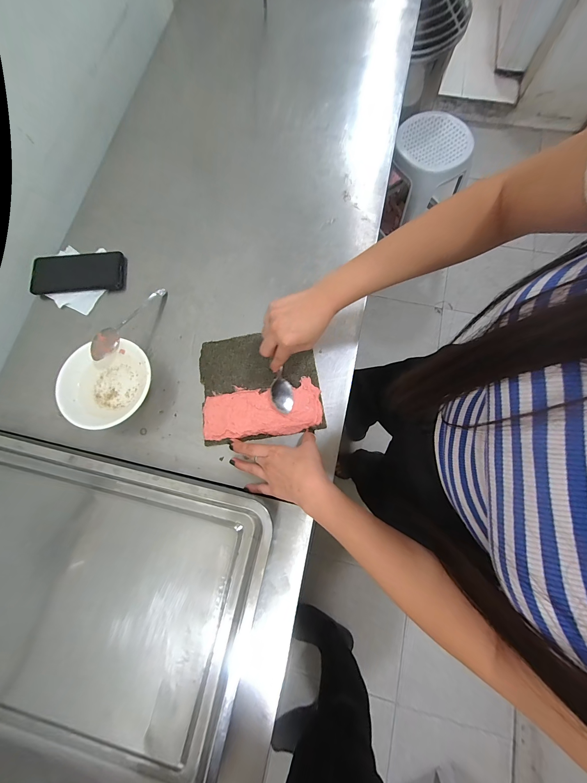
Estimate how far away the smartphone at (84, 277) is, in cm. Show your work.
Edges: (31, 275), (127, 270)
Actual span across the view ≈ 18.2 cm
Span in pixels = sqrt((127 - 31)^2 + (275 - 270)^2) = 96 px
Focal length ≈ 280 px
Distance from the camera = focal length * actual span / span in pixels = 280 * 18.2 / 96 = 53.1 cm
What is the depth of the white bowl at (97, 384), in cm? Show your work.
Edges: (55, 384), (150, 384)
Actual span across the view ≈ 15.3 cm
Span in pixels = 150 - 55 = 95 px
Distance from the camera = focal length * actual span / span in pixels = 280 * 15.3 / 95 = 45.1 cm
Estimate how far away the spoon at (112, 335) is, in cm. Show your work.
Edges: (90, 353), (167, 295)
Actual span across the view ≈ 16.5 cm
Span in pixels = sqrt((167 - 90)^2 + (353 - 295)^2) = 96 px
Distance from the camera = focal length * actual span / span in pixels = 280 * 16.5 / 96 = 48.1 cm
